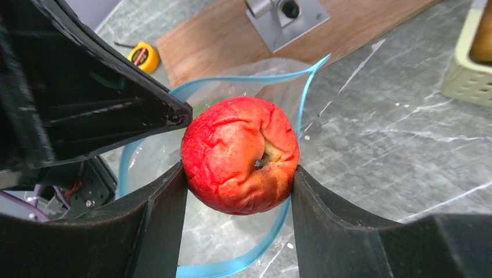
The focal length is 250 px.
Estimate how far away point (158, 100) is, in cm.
15.1
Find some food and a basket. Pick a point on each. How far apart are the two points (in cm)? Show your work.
Food: at (239, 147), depth ≈ 11.8 cm
Basket: at (467, 83), depth ≈ 26.4 cm
Gap in the image plane ≈ 24.3 cm
Depth gap = 26.4 - 11.8 = 14.6 cm
Total distance = √(gap in the image plane² + depth gap²) = √(24.3² + 14.6²) = 28.3 cm
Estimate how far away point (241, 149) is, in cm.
11.8
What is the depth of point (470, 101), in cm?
29.2
